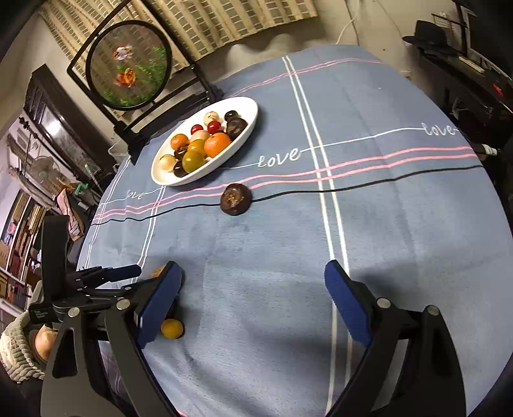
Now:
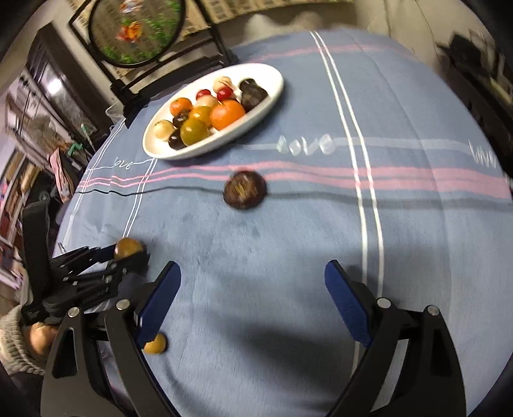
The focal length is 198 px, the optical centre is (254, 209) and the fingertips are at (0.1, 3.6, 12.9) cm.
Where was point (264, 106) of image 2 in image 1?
[244, 132]
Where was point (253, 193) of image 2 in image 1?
[241, 200]
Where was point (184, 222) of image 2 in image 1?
[193, 231]
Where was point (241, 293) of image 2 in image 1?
[239, 275]
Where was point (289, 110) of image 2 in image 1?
[265, 133]
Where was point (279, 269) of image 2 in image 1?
[266, 252]
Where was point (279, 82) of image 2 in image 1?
[255, 111]
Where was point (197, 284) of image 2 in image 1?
[206, 275]
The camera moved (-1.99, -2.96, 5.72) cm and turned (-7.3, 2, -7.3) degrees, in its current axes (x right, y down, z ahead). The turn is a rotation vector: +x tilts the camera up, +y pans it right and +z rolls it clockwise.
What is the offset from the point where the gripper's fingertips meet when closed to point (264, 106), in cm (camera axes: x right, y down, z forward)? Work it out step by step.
Match in image 1: (244, 132)
Lens distortion: significant, but it mostly cancels in the depth
Corrected for the turn = (244, 132) rotated by (7.3, -2, 7.3) degrees = (248, 100)
Parallax in x = 248 - 264 = -16 px
Pixels from centre = 248 - 254 = -6 px
Depth = (focal length * move right - pixels from centre * move ahead) / parallax = (198 * (-1.99) - (-6) * 5.72) / (-16) = (-394.02 - (-34.32)) / (-16) = -359.7 / (-16) = 22.5 cm
Right of the camera: about 1.3 cm
Down from the camera: about -13.0 cm
From the fingertips = (right, down, depth) - fingertips = (1.3, -13.0, 22.5) - (0.1, 3.6, 12.9) = (1.2, -16.6, 9.6) cm
Between the fingers? no
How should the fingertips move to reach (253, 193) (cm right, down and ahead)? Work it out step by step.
Match in image 1: (241, 200)
Lens distortion: small
Corrected for the turn = (241, 200) rotated by (7.3, -2, 7.3) degrees = (237, 172)
Parallax in y = 172 - 193 = -21 px
Pixels from centre = 172 - 209 = -37 px
Depth = (focal length * move down - pixels from centre * move ahead) / parallax = (198 * (-2.96) - (-37) * 5.72) / (-21) = (-586.08 - (-211.64)) / (-21) = -374.44 / (-21) = 17.8 cm
Right of the camera = (x - centre x) * depth / focal length = (253 - 254) * 17.8 / 198 = -0.1 cm
Down from the camera = (y - centre y) * depth / focal length = (193 - 209) * 17.8 / 198 = -1.4 cm
From the fingertips = (right, down, depth) - fingertips = (-0.1, -1.4, 17.8) - (0.1, 3.6, 12.9) = (-0.2, -5.0, 4.9) cm
Between the fingers? no
